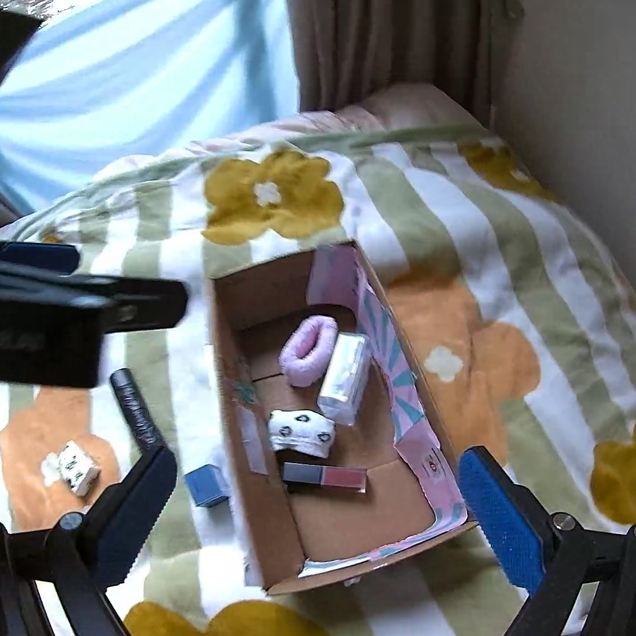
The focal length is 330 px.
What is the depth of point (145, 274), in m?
0.451
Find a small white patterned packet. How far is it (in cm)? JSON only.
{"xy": [76, 467], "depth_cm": 32.6}
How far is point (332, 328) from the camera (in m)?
0.368
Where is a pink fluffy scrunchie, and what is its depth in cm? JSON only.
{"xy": [307, 350], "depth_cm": 37.1}
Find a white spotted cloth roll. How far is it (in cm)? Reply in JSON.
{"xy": [302, 432], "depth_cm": 32.4}
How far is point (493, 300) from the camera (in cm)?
41.2
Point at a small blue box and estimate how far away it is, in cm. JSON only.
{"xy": [206, 486], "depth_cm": 31.2}
